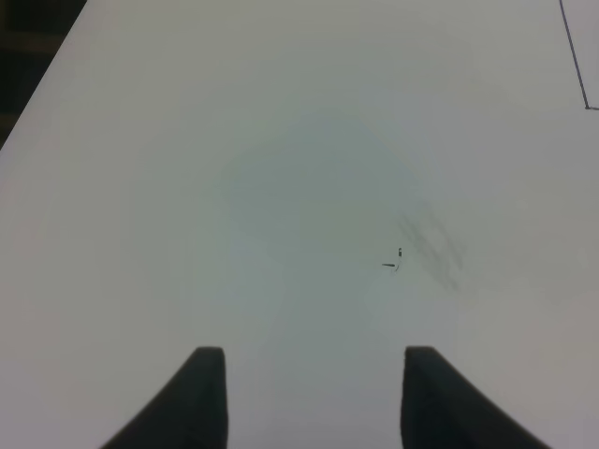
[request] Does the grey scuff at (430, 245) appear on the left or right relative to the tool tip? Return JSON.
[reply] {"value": "right"}
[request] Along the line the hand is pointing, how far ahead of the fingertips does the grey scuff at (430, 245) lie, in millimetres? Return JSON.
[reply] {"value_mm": 273}
